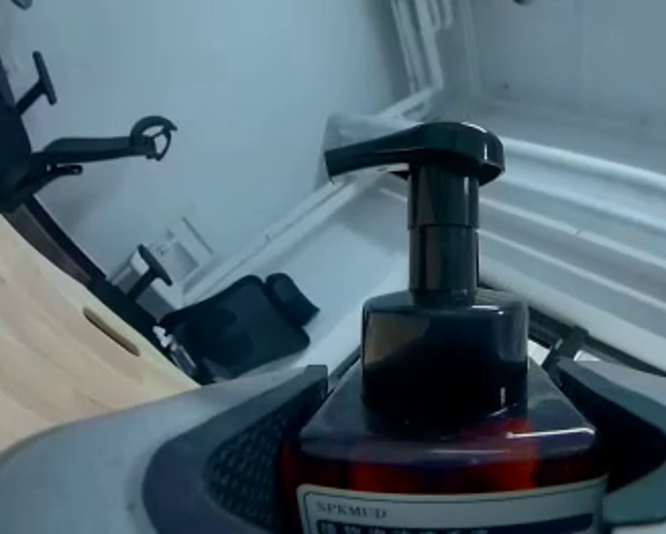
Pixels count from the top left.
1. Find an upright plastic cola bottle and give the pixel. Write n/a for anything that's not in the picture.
n/a
2. From this vantage point, how far off is the surface at [528, 47], in feet?
around 5.2ft
3. 0.12ft — is the dark brown square soap bottle at [451, 396] closer than that to the camera? Write n/a for anything that's not in the picture.
no
